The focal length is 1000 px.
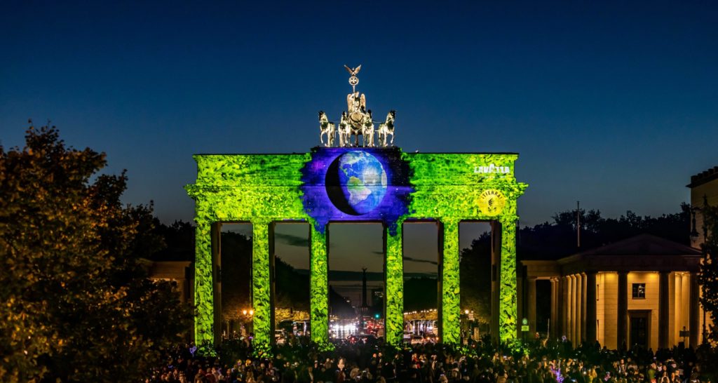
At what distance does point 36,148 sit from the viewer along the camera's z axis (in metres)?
26.3

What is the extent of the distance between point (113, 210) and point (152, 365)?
4.87 meters

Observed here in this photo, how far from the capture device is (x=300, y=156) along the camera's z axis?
2416 inches

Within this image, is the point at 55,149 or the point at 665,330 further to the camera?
the point at 665,330

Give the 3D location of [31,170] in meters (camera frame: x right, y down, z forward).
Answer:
(-7.82, -0.51, 24.02)

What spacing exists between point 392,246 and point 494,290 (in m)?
6.94

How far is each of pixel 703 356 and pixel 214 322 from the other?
1364 inches

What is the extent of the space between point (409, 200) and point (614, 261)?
13881 mm

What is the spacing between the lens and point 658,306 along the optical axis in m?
66.3

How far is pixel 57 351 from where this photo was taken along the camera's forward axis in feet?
82.0

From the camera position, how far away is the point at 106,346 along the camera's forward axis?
1017 inches

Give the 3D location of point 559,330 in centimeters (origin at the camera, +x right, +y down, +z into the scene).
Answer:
(1470, 1018, 7350)

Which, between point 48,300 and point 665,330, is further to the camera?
point 665,330

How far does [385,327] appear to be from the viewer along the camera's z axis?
61.8 metres

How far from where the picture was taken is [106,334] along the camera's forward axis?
86.8 ft

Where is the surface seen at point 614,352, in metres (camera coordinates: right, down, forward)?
(11.78, 7.41, 46.28)

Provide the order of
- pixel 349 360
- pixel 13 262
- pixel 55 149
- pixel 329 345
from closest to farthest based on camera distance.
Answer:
pixel 13 262, pixel 55 149, pixel 349 360, pixel 329 345

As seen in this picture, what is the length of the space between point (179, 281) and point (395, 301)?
1638 cm

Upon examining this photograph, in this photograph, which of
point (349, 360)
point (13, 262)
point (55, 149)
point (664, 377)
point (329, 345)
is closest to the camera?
point (13, 262)

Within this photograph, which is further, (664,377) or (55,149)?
(664,377)

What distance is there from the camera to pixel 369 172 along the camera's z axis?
2424 inches

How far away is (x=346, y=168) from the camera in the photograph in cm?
6141

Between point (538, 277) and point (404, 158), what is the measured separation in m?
16.4
